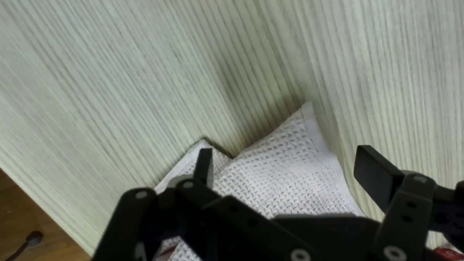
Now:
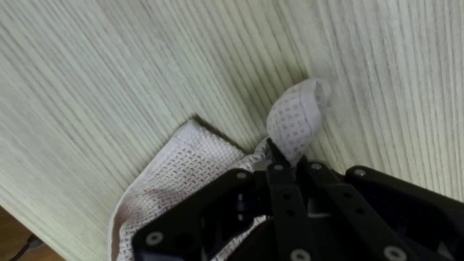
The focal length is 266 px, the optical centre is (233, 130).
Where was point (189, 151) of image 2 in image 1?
hidden
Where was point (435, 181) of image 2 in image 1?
hidden
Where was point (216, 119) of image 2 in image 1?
[226, 140]
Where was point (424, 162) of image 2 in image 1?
hidden
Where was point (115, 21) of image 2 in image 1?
[152, 64]
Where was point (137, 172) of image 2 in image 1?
[158, 180]
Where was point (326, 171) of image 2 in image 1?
on the gripper
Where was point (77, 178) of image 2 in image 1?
[107, 185]
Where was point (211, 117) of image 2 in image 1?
[223, 139]
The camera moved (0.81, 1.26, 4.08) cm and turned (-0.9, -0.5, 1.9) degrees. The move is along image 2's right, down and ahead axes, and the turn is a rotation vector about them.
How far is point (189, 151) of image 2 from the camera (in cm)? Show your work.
Same point in image 1: hidden, so can't triangulate
Estimated depth ≈ 18.1 cm
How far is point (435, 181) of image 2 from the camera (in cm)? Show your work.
Same point in image 1: hidden, so can't triangulate
Estimated depth ≈ 19.2 cm
